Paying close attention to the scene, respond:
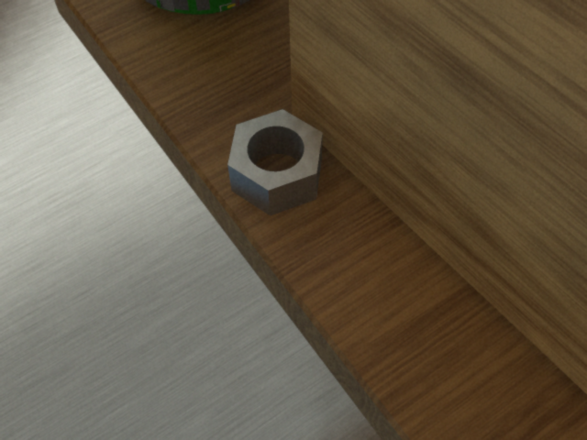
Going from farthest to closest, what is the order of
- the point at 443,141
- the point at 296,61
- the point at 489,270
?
the point at 296,61
the point at 489,270
the point at 443,141

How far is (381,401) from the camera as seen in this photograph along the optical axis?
0.976ft

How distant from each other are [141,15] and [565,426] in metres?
0.287

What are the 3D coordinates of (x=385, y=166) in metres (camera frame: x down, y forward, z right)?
(-0.022, 0.321, 0.038)

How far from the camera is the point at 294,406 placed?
1011 millimetres

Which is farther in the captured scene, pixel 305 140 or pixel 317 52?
pixel 305 140

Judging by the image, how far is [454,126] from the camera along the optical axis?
0.265 meters

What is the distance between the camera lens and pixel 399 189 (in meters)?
0.323

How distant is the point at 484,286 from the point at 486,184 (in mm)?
58

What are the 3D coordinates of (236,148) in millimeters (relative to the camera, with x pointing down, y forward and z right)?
(-31, 338, -25)

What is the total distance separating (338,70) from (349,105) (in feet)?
0.055

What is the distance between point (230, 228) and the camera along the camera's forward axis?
0.357m

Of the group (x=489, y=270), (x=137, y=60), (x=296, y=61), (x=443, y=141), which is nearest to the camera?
(x=443, y=141)

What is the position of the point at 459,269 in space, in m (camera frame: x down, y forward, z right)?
(0.021, 0.320, 0.069)

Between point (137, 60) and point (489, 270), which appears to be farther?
point (137, 60)

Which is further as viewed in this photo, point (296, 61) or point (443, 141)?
point (296, 61)

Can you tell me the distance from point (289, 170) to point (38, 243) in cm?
90.2

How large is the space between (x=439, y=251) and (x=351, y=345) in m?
0.055

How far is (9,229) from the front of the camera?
3.815ft

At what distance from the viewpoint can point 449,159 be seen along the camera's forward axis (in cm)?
27.9

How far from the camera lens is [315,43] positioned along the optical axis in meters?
0.310

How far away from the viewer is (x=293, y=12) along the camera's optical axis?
0.311 metres

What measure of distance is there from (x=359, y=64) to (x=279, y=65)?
105 mm
